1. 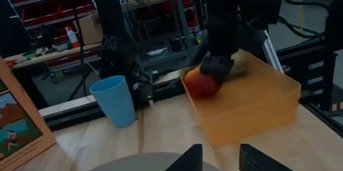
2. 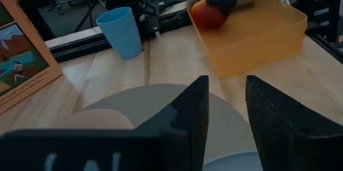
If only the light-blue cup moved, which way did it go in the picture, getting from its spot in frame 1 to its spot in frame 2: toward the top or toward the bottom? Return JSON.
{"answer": "toward the top"}
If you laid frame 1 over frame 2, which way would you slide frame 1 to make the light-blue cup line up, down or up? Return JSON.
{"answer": "up"}
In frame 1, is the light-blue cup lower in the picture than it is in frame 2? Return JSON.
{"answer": "yes"}
